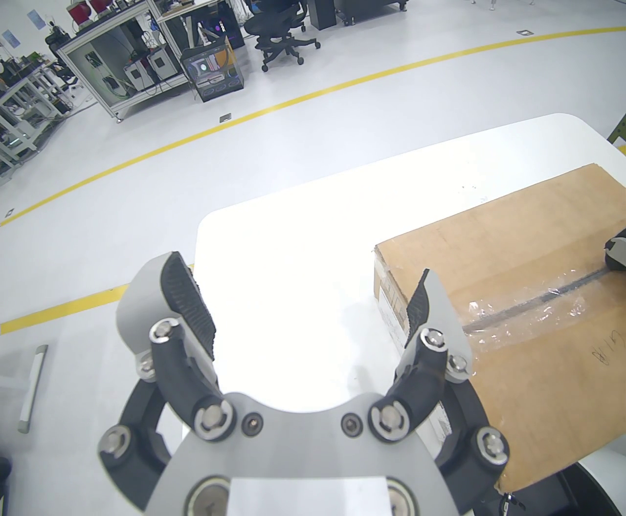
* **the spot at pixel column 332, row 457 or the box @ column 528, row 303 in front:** The spot at pixel column 332, row 457.
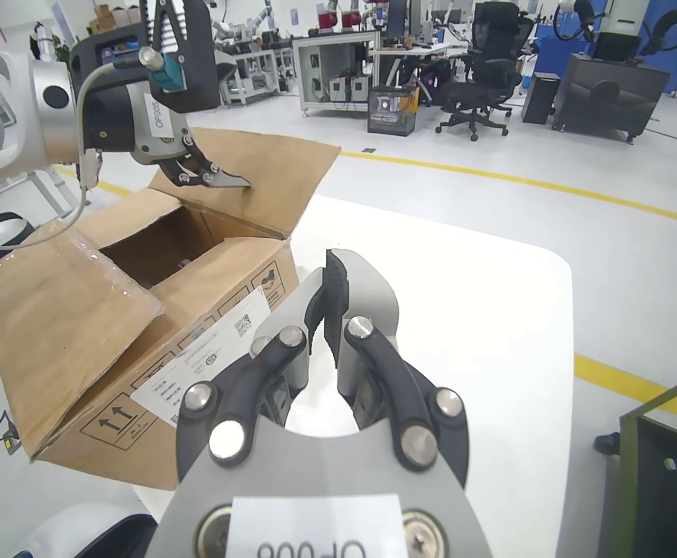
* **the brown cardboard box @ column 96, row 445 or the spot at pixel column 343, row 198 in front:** The brown cardboard box @ column 96, row 445.
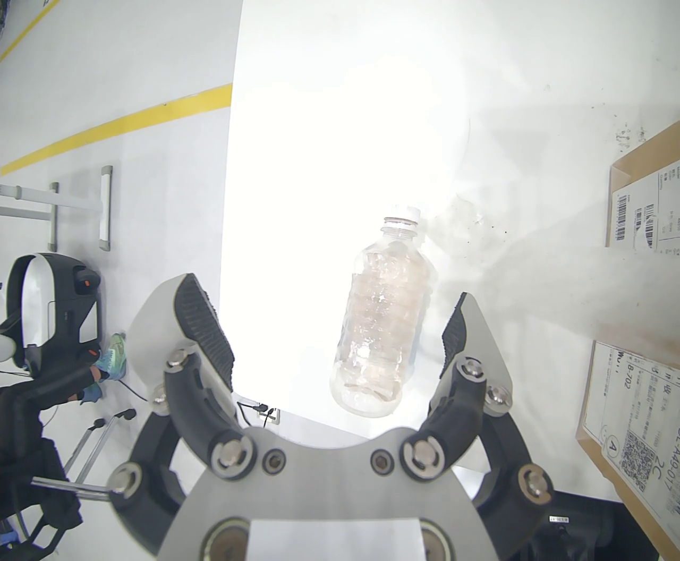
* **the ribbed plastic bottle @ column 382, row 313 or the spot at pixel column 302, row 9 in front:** The ribbed plastic bottle @ column 382, row 313.
